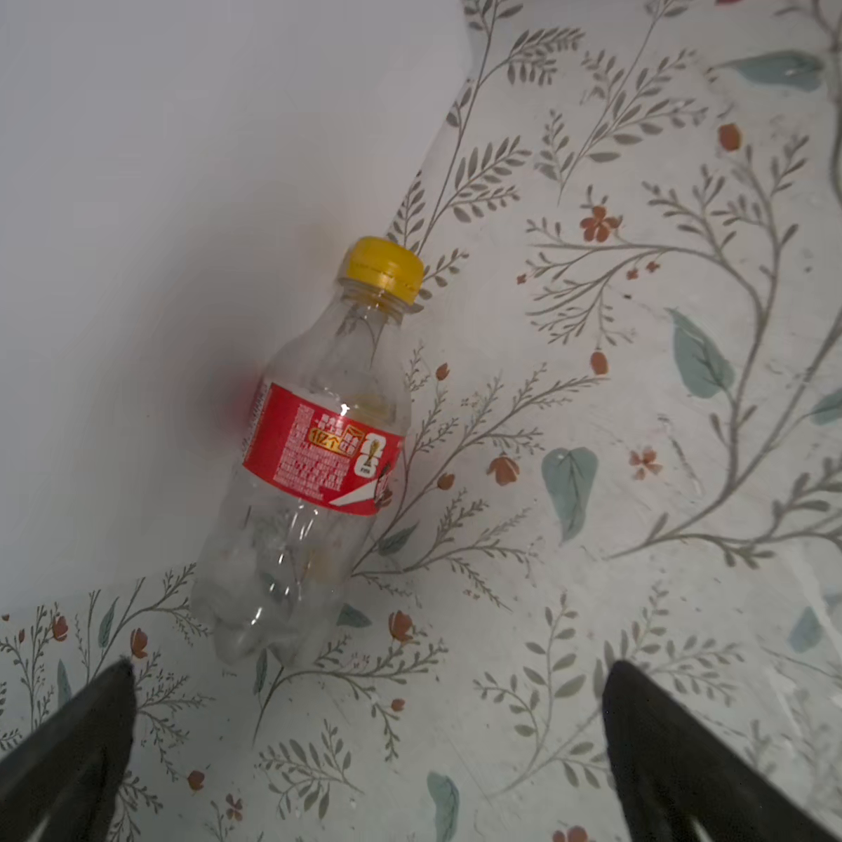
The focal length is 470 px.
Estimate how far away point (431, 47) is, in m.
0.184
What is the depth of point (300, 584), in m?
0.175
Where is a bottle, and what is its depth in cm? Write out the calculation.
Position in the image: (278, 556)
Opposite edges: (247, 655), (392, 243)
Size in pixels = √((392 - 247)² + (655 - 243)²) = 437 px
Real size ≈ 15.5 cm
Distance = focal length · real size / size in pixels = 470 · 15.5 / 437 = 16.7 cm
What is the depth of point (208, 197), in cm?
13.9
